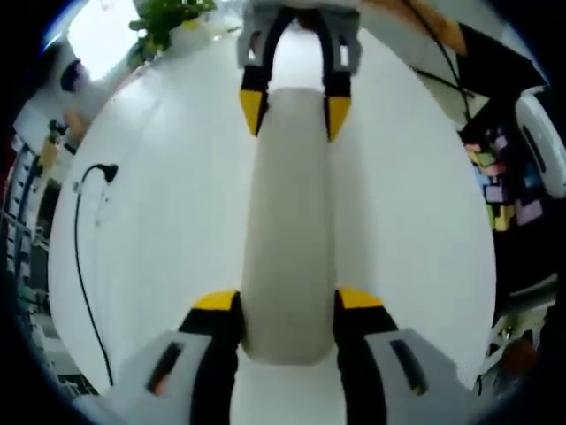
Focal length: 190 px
Depth-wise, the white desk @ column 159, row 239 or the point at column 293, row 327: which comes first?
Answer:
Going with the point at column 293, row 327.
Estimate the camera's range to the point at column 427, row 136. In mm, please.
Answer:
182mm or so.
Out of the point at column 286, row 267 and the point at column 183, row 252, which is closer in?
Answer:
It's the point at column 286, row 267.
Judging from the image, how far is the point at column 215, row 82 from the white desk @ column 159, row 239 in mm?
Answer:
290mm
